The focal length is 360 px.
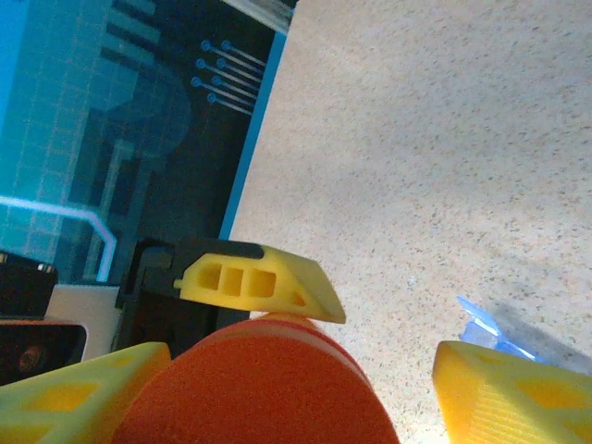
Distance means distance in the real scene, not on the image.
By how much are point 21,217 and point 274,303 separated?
2.240 feet

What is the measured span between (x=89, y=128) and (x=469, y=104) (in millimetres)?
622

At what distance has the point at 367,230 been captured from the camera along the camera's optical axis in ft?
1.429

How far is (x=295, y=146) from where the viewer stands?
0.610 meters

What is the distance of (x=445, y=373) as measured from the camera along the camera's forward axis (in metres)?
0.088

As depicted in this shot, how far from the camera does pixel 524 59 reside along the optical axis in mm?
319

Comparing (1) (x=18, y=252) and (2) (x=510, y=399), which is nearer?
(2) (x=510, y=399)

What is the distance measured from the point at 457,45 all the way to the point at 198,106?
52.0 cm

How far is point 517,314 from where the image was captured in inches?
11.16

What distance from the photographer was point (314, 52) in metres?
0.620

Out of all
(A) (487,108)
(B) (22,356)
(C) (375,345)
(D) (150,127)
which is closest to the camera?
(B) (22,356)

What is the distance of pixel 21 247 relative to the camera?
2.071ft

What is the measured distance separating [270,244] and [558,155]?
1.388 ft

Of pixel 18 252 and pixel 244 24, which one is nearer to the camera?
pixel 18 252

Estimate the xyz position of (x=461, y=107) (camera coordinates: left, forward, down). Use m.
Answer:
(-0.165, 0.363, -0.119)

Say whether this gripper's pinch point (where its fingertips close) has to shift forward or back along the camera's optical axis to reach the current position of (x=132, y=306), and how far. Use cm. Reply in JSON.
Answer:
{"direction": "forward", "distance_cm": 6.4}

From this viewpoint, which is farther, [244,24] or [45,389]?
[244,24]

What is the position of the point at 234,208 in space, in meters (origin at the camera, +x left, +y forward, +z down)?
(0.135, 0.781, -0.037)

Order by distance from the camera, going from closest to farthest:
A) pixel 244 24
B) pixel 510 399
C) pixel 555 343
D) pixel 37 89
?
1. pixel 510 399
2. pixel 555 343
3. pixel 37 89
4. pixel 244 24

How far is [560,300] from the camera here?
263mm

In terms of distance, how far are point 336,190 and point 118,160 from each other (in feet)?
1.444

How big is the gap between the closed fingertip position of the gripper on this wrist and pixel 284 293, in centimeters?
3.9

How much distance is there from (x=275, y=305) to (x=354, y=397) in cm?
7.1

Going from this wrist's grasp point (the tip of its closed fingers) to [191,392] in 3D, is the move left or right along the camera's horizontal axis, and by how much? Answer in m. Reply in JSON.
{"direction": "left", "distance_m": 0.019}

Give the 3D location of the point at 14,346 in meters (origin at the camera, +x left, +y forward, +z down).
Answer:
(0.084, 0.107, 0.036)

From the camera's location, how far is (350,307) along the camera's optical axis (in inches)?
17.05

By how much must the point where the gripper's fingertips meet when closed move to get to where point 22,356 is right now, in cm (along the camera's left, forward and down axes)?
(8.5, 1.6, 0.5)
